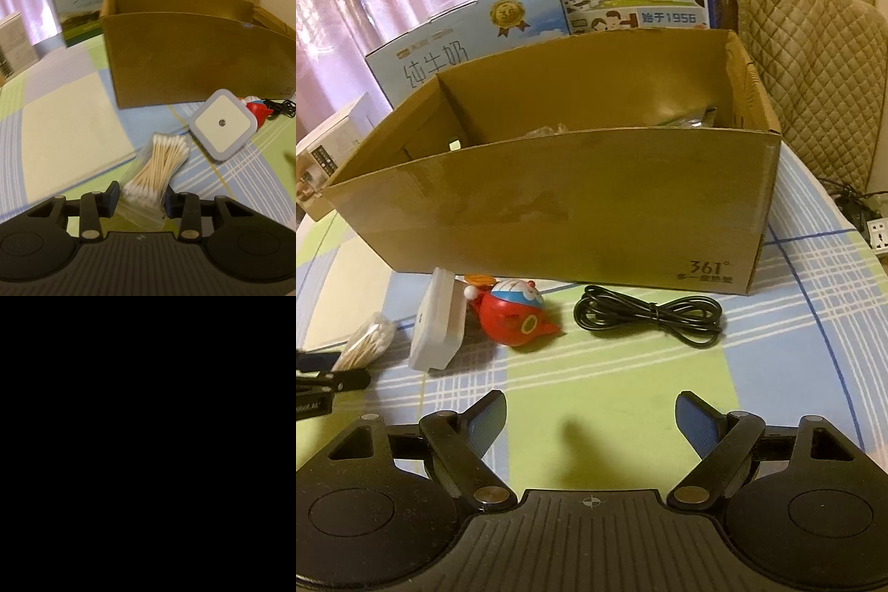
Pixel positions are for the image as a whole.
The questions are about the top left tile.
Depth estimate for the spot at [249, 231], please.
1. 3.1 centimeters 2. 1.7 centimeters 3. 5.7 centimeters 4. 0.9 centimeters
3. 5.7 centimeters
Which is further off, the white square night light seen at [223, 124] or the spot at [127, 201]?
1. the spot at [127, 201] 2. the white square night light seen at [223, 124]
2. the white square night light seen at [223, 124]
Depth to the cardboard box seen at [202, 63], please.
1. 64.1 centimeters 2. 26.0 centimeters 3. 40.9 centimeters 4. 16.6 centimeters
4. 16.6 centimeters
ok so the spot at [34, 121] and the spot at [99, 45], which one is further away from the camera in this shot
1. the spot at [34, 121] 2. the spot at [99, 45]
2. the spot at [99, 45]
Report the depth difference of the spot at [249, 156] with respect to the spot at [265, 38].
1. 3.7 centimeters 2. 6.2 centimeters 3. 2.2 centimeters 4. 10.4 centimeters
2. 6.2 centimeters
Determine the distance from the cardboard box seen at [202, 63] to the white square night light seen at [223, 124].
1. 12.6 centimeters 2. 7.1 centimeters
2. 7.1 centimeters
distance the spot at [115, 196] and the spot at [34, 121]
1. 19.0 centimeters 2. 9.0 centimeters
1. 19.0 centimeters
